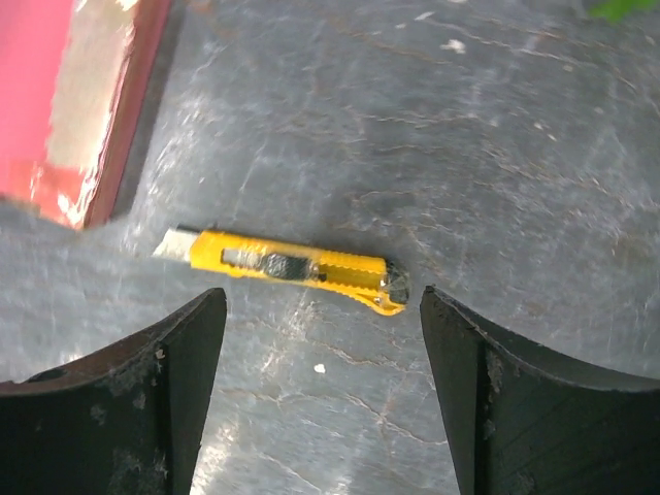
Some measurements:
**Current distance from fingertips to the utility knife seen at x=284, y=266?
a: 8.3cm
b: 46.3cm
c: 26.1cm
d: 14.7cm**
a: 8.3cm

